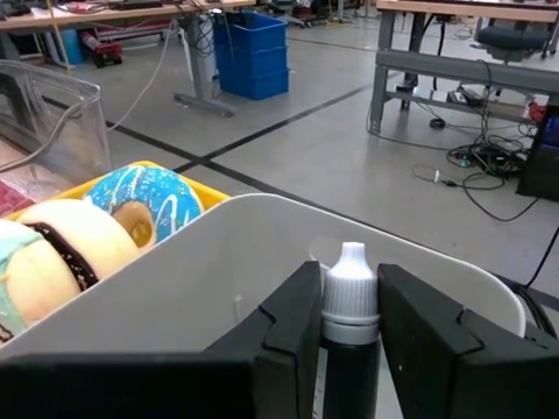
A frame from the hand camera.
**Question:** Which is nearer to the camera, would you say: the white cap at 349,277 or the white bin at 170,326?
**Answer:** the white cap

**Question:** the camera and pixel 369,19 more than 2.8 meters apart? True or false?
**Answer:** true

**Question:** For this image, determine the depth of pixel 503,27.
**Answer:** 2.77 meters

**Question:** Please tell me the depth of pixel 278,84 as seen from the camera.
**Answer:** 3.24 meters

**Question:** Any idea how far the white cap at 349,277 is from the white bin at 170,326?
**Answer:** 0.11 meters

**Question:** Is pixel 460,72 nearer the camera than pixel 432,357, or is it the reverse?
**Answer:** pixel 432,357

